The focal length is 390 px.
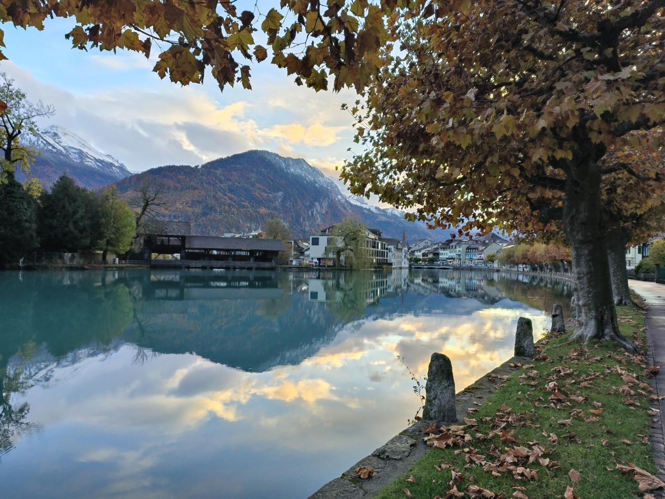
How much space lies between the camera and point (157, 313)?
17.5 meters

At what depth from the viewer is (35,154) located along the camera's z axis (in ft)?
95.6

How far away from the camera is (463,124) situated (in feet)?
17.4

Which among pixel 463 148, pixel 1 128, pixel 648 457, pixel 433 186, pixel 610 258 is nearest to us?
pixel 648 457

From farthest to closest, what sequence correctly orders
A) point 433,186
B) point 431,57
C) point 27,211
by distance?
point 27,211, point 433,186, point 431,57

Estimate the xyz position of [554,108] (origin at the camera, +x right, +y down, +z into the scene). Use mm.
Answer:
(2278, -1445, 4000)

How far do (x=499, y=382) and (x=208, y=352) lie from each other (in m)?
7.77

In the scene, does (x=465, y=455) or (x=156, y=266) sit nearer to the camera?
(x=465, y=455)

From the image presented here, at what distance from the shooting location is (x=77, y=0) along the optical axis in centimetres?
247

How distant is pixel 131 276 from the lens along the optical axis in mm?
40594

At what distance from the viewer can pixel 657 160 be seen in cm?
962

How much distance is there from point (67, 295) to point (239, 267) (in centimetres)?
4575

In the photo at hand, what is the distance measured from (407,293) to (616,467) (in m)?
27.7

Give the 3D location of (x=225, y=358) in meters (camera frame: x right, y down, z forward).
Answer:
(-2.88, 2.94, 10.51)

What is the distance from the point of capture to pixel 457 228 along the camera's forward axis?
9672mm

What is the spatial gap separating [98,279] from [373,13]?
1486 inches

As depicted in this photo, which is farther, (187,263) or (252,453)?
(187,263)

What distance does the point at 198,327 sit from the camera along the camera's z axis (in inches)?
583

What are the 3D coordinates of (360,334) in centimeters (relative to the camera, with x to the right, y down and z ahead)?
(100, 299, 1371)

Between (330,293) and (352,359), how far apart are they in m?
18.8

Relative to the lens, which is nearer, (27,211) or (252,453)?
(252,453)

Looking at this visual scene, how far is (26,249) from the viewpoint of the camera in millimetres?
39188

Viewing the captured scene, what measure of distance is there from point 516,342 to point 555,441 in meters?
4.78
